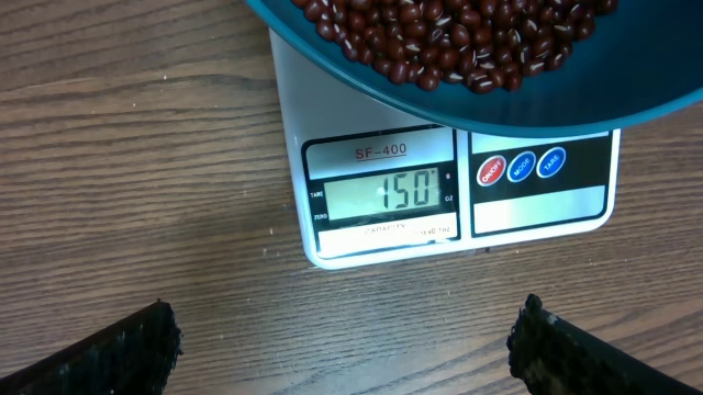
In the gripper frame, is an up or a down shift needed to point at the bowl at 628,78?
It's up in the gripper's frame.
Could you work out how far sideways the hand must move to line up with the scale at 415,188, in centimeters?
For the scale at 415,188: 3 cm right.
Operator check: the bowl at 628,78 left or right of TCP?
Going by the photo, right.
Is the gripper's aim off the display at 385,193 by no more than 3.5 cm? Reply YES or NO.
YES
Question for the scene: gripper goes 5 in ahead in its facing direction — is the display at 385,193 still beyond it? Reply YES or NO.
NO
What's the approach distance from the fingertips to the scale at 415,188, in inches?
Estimated 3 in.
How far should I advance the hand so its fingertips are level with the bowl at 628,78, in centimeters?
About 3 cm, forward only.
